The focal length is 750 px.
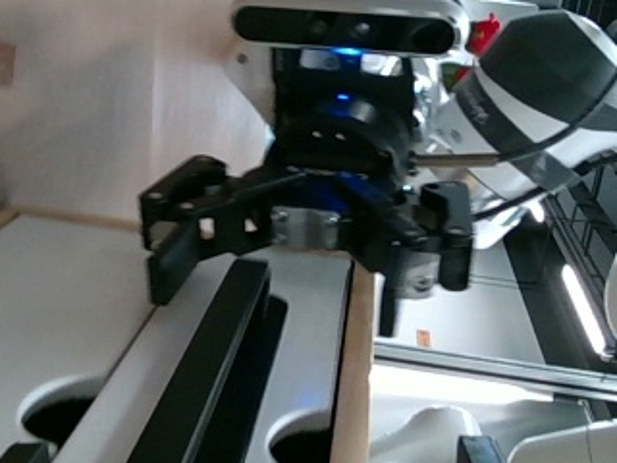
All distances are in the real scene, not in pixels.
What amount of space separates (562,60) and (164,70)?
1.215 ft

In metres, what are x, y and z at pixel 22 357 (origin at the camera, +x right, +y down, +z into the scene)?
(-0.108, 0.047, 0.284)

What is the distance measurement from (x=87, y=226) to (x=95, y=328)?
11.4cm

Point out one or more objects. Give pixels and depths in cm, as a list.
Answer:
- bar (191, 456): 19.0 cm

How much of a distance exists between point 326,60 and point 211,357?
0.184 meters

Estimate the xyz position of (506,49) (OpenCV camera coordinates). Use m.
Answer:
(0.143, -0.132, 0.532)

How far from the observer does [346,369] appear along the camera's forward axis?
0.292 m

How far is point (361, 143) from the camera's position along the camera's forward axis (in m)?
0.358

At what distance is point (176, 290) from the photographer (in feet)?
1.100

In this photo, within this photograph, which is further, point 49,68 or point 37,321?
point 49,68

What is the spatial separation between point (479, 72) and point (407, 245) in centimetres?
23.7

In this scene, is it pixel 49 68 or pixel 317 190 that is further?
pixel 49 68

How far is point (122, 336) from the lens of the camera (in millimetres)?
307

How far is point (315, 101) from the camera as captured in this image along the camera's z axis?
367 mm

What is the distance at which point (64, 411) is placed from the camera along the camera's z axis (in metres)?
0.274

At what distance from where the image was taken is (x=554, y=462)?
0.845 metres

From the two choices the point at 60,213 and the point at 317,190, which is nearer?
the point at 317,190

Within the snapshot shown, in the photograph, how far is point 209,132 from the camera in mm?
958
